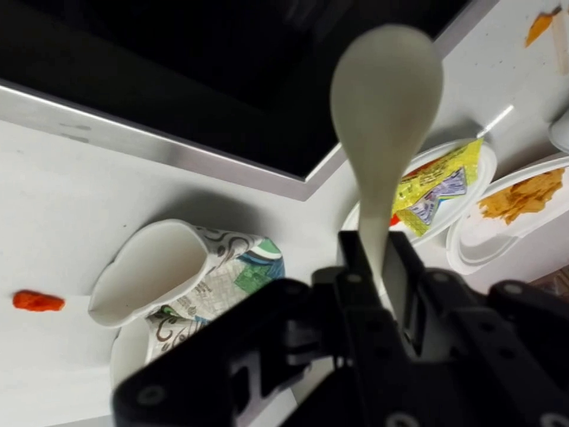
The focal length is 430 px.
- Of the surface at (271, 142) and the plastic spoon at (386, 97), which one is farther from the camera?
- The surface at (271, 142)
- Between the plastic spoon at (386, 97) and the surface at (201, 264), what's the distance?
- 13.5cm
- I'd like the distance from the camera to the surface at (21, 69).
- 17.5cm
- What's the depth of the surface at (201, 264) in this frame?
- 23.9cm
- I'd like the distance from the camera to the surface at (540, 97).
- 34.4cm
- Less than 40cm from the camera: is that where the surface at (480, 118) is? Yes or no?
- Yes
- How far is the surface at (55, 372) from me, looking through this camera?
- 36.8cm
